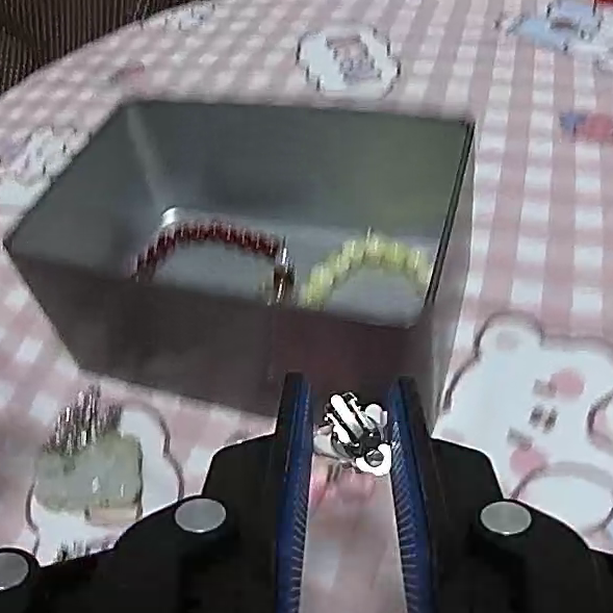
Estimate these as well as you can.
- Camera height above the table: 7.6in
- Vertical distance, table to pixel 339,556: 0.0in
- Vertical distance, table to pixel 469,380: 0.0in
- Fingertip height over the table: 3.0in
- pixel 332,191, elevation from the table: 1.0in
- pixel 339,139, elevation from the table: 2.0in
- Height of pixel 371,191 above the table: 1.1in
